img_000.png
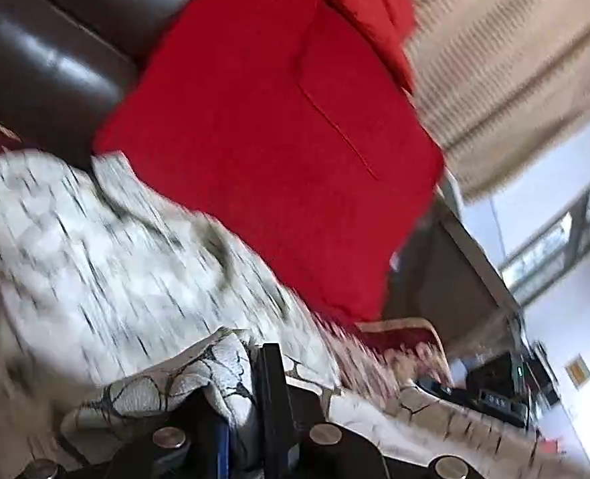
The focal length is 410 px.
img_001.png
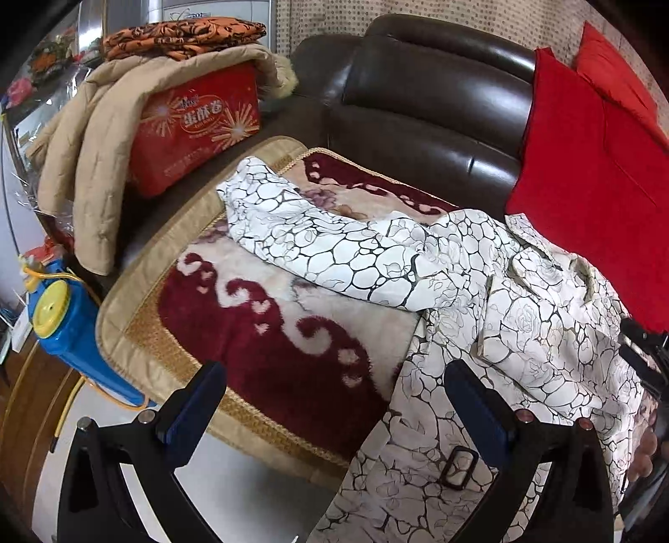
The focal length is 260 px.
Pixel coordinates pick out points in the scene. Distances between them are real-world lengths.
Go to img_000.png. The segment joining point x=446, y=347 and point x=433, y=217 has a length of 1.6ft.
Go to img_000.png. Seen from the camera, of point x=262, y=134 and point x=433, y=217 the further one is point x=433, y=217.
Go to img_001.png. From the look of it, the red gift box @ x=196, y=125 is 1.1ft from the camera.
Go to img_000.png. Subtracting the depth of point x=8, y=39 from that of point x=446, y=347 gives 3.0ft.
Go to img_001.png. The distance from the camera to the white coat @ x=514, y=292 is 0.9ft.
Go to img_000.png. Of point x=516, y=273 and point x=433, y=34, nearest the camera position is point x=433, y=34.
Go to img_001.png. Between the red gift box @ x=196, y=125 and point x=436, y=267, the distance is 1.4ft.
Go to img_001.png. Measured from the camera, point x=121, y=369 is 0.9ft away.
